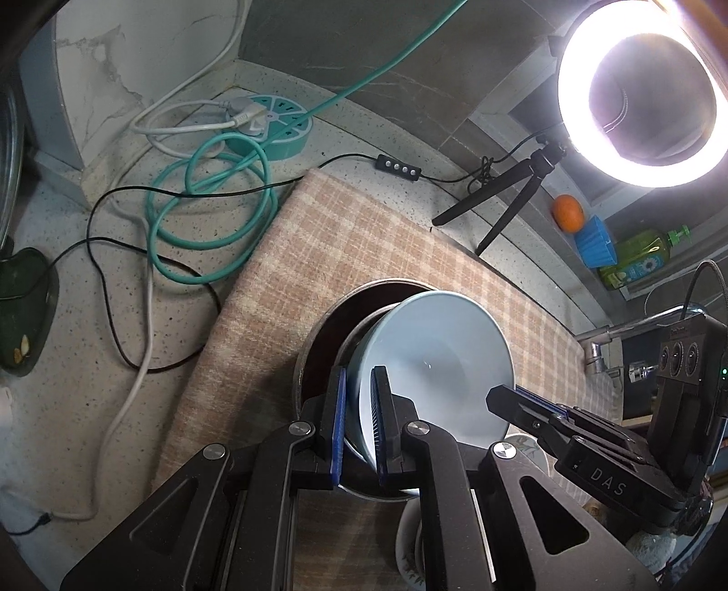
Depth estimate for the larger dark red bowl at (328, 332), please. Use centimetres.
15.5
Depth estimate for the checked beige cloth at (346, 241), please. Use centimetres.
26.5
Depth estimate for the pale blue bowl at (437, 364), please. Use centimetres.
17.3
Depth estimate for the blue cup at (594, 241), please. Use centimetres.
39.9
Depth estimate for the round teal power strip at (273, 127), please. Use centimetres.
28.2
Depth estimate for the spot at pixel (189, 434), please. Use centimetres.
15.8
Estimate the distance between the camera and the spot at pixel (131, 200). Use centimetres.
21.0
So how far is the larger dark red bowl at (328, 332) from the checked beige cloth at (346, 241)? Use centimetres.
13.4
